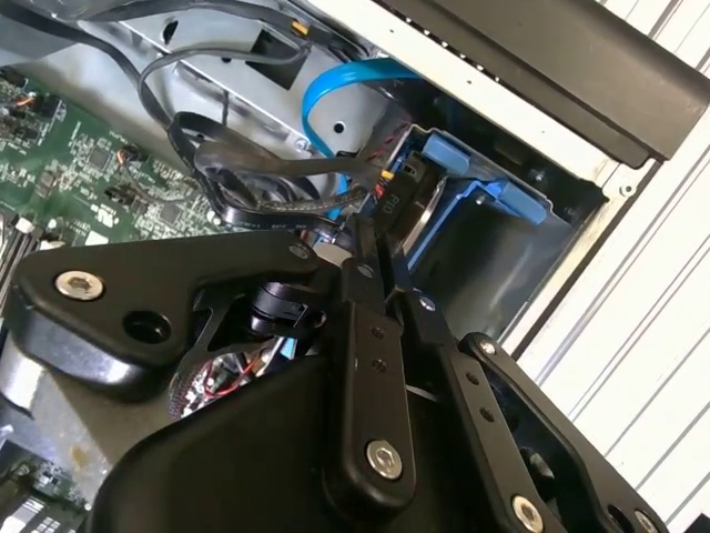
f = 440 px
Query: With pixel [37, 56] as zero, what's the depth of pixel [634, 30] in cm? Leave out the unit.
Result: -9.7
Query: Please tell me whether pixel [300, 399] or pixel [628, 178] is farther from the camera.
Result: pixel [628, 178]
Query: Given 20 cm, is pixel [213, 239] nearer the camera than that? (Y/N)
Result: Y
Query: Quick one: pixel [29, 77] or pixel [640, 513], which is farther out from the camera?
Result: pixel [29, 77]
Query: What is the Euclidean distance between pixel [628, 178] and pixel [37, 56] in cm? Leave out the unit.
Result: 28.5
